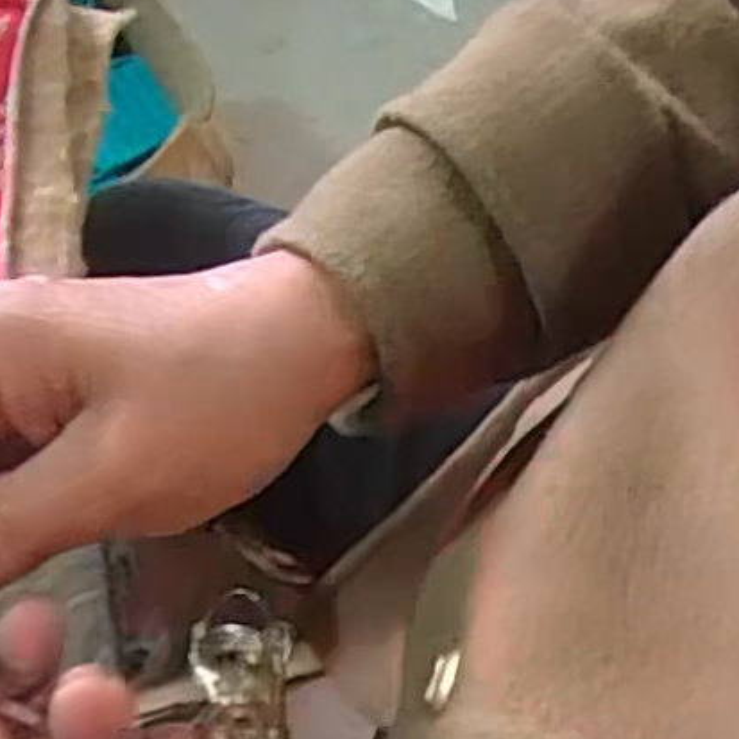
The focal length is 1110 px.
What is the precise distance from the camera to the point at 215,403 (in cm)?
23.8

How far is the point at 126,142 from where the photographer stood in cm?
103.0

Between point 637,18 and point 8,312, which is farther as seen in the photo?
point 637,18

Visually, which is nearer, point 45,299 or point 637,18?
point 45,299

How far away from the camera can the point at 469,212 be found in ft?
0.888

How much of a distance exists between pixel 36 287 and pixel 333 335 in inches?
2.64

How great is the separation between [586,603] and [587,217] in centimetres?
10.0

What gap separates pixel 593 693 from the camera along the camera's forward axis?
21.7cm

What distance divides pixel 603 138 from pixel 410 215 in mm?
54

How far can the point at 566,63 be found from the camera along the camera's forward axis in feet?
0.917

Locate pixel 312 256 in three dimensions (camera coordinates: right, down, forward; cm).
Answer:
(-1.3, -2.6, 25.8)

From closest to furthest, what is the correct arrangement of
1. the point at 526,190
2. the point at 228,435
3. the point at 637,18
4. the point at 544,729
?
the point at 544,729, the point at 228,435, the point at 526,190, the point at 637,18

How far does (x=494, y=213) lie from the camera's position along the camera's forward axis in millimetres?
272

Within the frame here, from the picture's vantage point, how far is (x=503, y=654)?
0.754ft

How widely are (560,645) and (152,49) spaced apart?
2.931 ft

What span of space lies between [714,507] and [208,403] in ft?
0.349

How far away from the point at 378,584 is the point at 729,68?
0.250m

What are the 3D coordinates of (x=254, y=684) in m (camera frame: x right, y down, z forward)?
(-0.027, 0.072, 0.258)

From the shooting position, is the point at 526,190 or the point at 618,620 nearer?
the point at 618,620

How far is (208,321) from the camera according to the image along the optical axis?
244 millimetres

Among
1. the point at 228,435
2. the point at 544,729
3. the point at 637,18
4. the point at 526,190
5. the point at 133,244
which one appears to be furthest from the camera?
the point at 133,244

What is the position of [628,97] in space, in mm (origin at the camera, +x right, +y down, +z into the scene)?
(65, -69, 282)

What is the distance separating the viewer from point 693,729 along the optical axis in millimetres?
208
